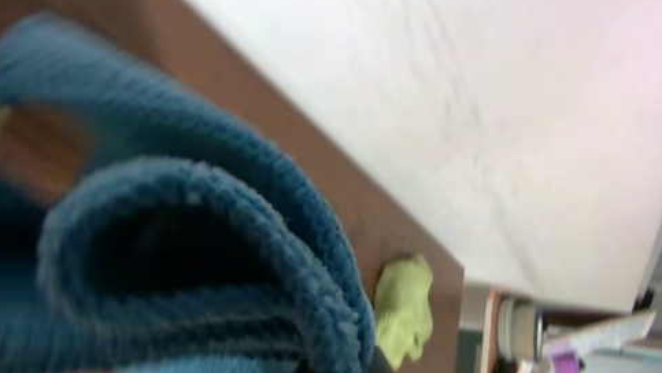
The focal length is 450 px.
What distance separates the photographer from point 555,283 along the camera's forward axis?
3.562 ft

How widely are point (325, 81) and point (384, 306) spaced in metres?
0.31

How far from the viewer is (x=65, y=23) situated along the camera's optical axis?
0.27 metres

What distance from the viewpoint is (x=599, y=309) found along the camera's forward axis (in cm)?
128.4

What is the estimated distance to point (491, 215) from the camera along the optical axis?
0.74 meters

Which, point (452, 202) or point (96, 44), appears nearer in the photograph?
point (96, 44)

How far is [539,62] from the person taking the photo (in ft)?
1.31

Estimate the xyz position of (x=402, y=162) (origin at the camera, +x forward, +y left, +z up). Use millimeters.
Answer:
(606, -97, 32)

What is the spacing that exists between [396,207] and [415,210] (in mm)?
73

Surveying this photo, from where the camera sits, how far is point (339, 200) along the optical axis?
0.54 meters

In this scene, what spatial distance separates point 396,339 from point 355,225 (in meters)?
0.19

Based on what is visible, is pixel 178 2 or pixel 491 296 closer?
pixel 178 2

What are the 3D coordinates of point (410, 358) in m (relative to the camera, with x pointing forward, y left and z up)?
(0.732, -0.134, -0.290)

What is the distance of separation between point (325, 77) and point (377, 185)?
22.1cm

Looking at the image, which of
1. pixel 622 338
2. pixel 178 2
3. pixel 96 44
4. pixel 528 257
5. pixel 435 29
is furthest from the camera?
pixel 622 338

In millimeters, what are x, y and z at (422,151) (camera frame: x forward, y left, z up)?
(573, -118, 44)

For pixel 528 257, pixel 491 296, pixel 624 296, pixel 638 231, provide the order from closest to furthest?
pixel 638 231, pixel 528 257, pixel 624 296, pixel 491 296

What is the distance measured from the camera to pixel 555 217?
0.71 m

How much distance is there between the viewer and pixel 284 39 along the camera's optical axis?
410mm

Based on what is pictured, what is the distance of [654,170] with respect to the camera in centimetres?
52.9

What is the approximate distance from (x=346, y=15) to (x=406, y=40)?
5.9 centimetres

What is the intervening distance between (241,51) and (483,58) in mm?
217

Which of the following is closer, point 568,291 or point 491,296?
point 568,291
